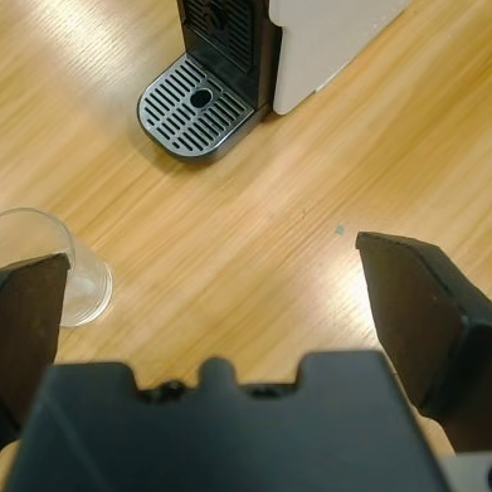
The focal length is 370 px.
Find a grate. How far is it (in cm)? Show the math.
Location: (190, 111)
Edges: (159, 142), (219, 81)
Size in pixels = sqrt((219 - 159)^2 + (142 - 81)^2) = 86 px
True size ≈ 7.3 cm
Distance from the camera = focal length * true size / size in pixels = 370 * 7.3 / 86 = 31.4 cm
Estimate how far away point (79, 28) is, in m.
0.367
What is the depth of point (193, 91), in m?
0.314
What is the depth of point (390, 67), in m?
0.336
